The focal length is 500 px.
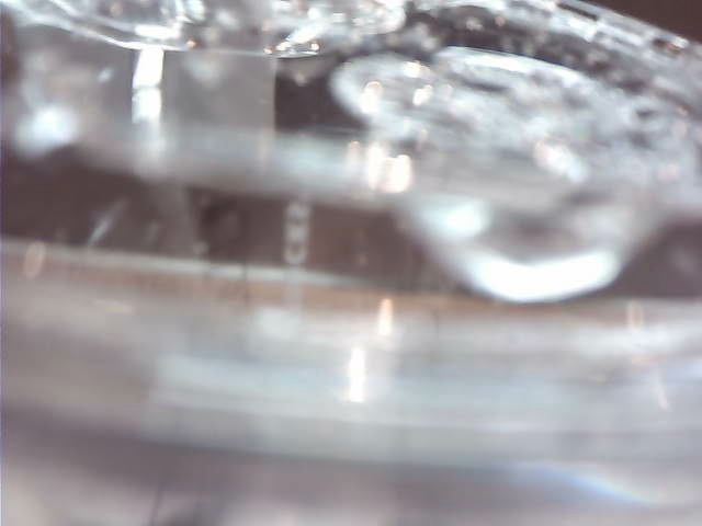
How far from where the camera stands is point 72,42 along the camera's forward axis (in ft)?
1.419

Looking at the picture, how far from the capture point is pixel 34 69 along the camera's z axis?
41.7 centimetres

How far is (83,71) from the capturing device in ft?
1.411

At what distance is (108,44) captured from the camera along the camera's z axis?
1.441 ft
